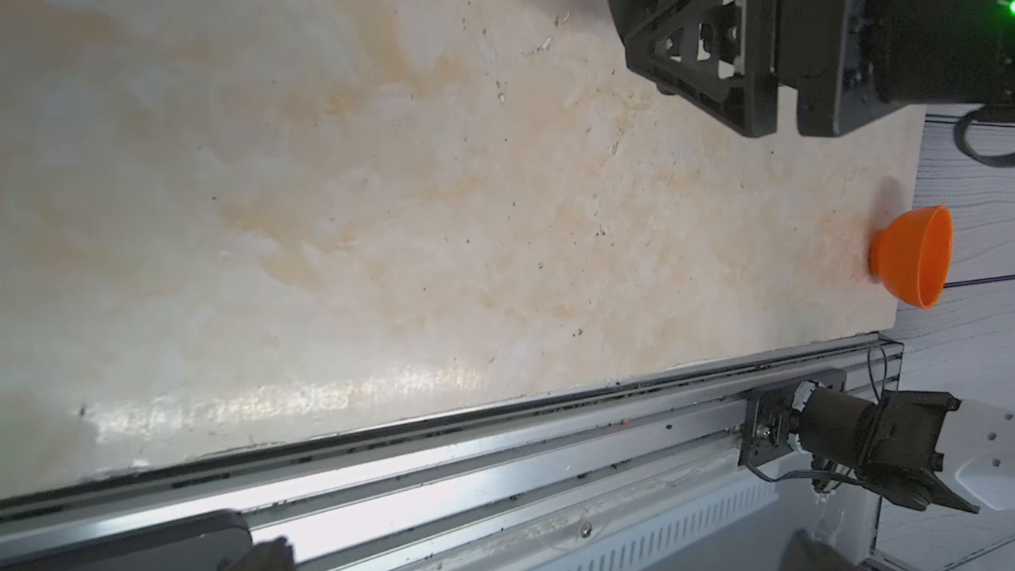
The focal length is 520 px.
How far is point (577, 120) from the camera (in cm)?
31.0
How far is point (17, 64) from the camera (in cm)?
16.4
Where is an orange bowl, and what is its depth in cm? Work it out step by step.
Location: (908, 248)
Edges: (869, 249), (950, 259)
Size in pixels = √((950 - 869)² + (259 - 249)²) = 82 px
Real size ≈ 8.9 cm
Depth = focal length × real size / size in pixels = 520 × 8.9 / 82 = 56.4 cm
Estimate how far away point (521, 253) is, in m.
0.297
